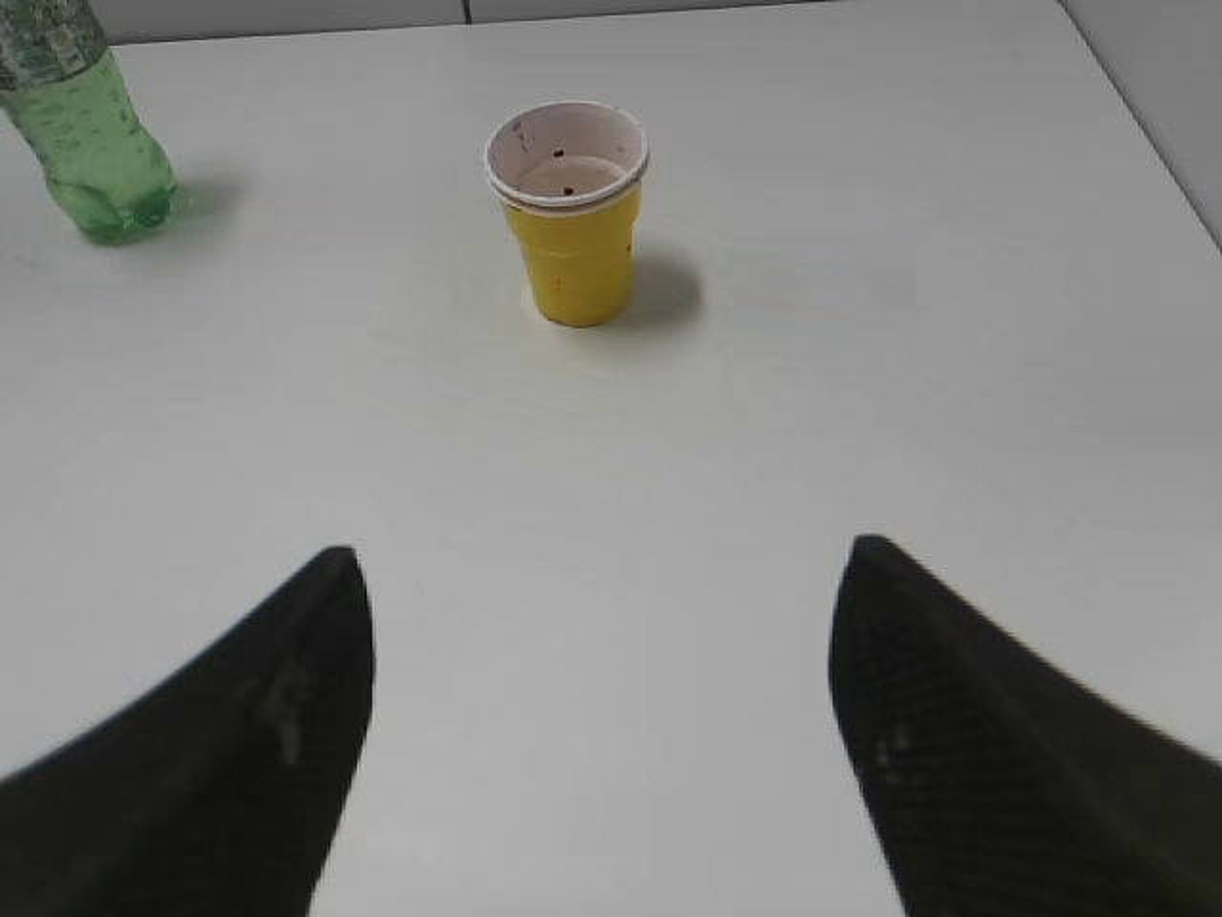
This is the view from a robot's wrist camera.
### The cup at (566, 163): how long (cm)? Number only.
9.7

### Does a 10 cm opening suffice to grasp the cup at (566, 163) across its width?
Yes.

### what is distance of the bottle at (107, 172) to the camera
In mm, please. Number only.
478

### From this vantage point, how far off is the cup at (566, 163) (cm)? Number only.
43.7

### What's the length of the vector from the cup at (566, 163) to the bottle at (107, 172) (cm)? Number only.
23.7

